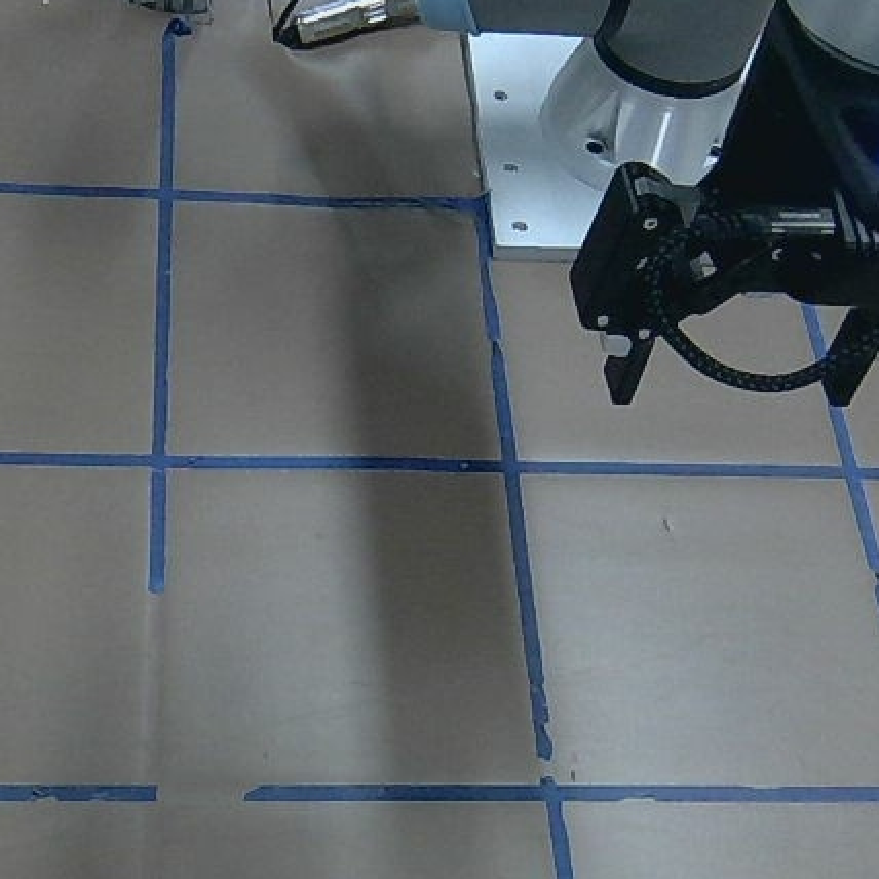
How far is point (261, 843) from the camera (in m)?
0.84
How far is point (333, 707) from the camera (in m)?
0.88
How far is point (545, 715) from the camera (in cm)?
89.0
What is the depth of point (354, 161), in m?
1.11
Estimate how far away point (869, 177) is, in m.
0.42
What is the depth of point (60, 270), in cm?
104.3
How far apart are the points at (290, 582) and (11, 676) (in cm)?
18.8
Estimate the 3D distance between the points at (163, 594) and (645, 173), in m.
0.48
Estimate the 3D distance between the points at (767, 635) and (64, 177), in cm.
61.2
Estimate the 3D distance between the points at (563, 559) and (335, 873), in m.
0.27
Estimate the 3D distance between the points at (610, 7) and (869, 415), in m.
0.34
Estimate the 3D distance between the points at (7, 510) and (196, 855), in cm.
26.9
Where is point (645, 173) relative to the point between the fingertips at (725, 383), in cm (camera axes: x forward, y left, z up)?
-8.5, 5.6, 6.3
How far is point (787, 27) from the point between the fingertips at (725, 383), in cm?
17.1
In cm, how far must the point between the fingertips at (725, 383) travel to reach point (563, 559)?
35.6
